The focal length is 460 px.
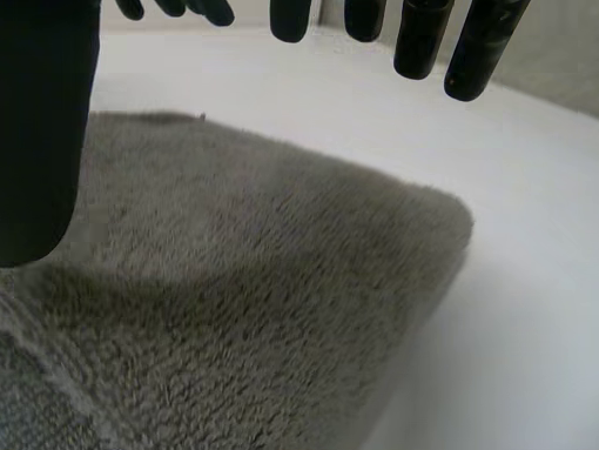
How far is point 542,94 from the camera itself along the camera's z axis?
64.4 centimetres

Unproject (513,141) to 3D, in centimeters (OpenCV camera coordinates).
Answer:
(21.9, -8.6, 48.1)

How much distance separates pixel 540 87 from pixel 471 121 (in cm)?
20.7

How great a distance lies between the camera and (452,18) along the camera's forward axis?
707 mm

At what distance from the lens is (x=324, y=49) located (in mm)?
721

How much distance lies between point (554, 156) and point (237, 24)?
54.6 centimetres

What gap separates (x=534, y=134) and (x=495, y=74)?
213mm

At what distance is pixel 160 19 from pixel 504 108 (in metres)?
0.511

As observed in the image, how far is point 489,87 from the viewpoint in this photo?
0.666 m

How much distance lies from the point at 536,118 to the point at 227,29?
487 mm

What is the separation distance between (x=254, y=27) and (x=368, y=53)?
0.697 ft

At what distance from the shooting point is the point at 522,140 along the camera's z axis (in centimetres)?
48.9

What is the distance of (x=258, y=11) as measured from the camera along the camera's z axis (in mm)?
792

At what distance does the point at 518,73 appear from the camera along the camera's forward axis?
66.1cm

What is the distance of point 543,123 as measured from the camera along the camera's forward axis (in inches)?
21.65

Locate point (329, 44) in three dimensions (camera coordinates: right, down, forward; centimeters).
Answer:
(5.0, -30.3, 76.2)

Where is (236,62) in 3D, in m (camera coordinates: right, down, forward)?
(-0.081, -0.208, 0.581)

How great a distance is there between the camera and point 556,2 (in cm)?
60.1
